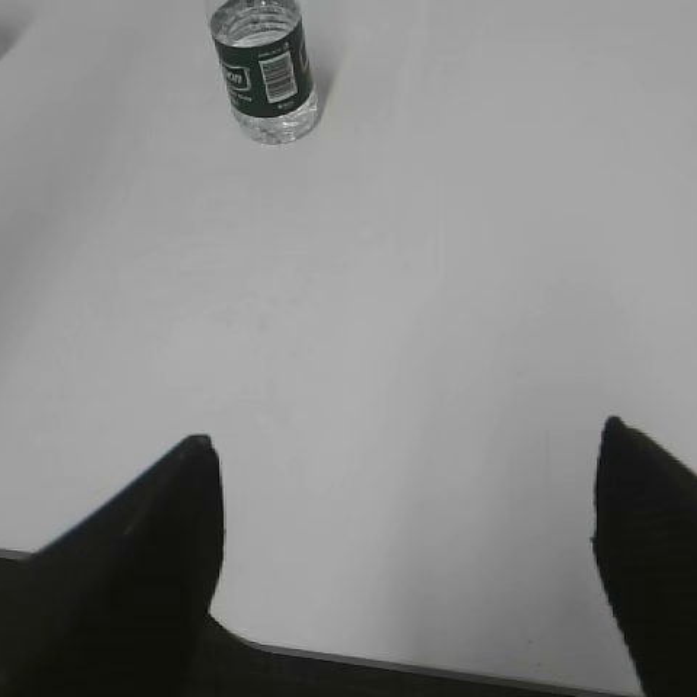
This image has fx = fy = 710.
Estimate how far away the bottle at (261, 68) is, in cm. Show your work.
True size ≈ 5.5 cm
Edges: (223, 75), (308, 60)
Apparent size = √((308 - 223)² + (75 - 60)²) = 86 px
Distance from the camera = focal length · true size / apparent size = 710 · 5.5 / 86 = 45.4 cm
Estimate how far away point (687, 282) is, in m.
0.408
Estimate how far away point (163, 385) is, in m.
0.381
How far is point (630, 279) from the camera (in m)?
0.410
